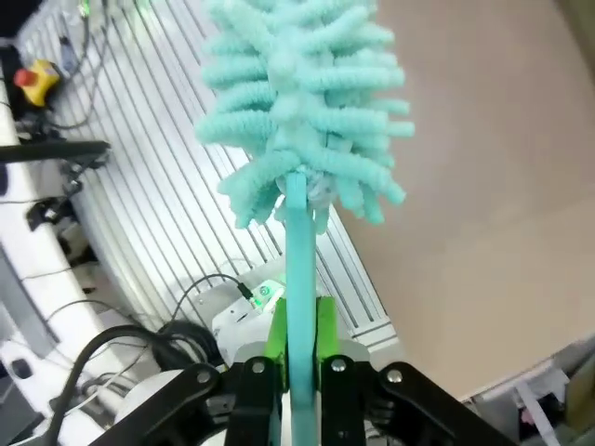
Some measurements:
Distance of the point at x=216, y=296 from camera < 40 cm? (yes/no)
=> no
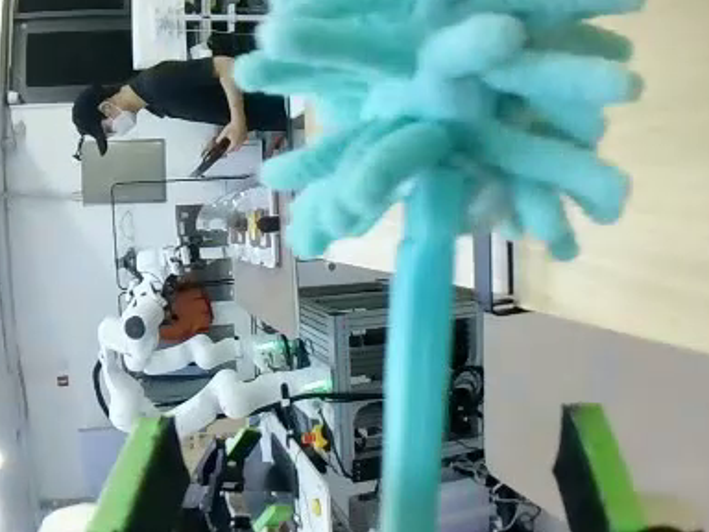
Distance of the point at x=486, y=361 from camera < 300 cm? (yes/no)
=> yes
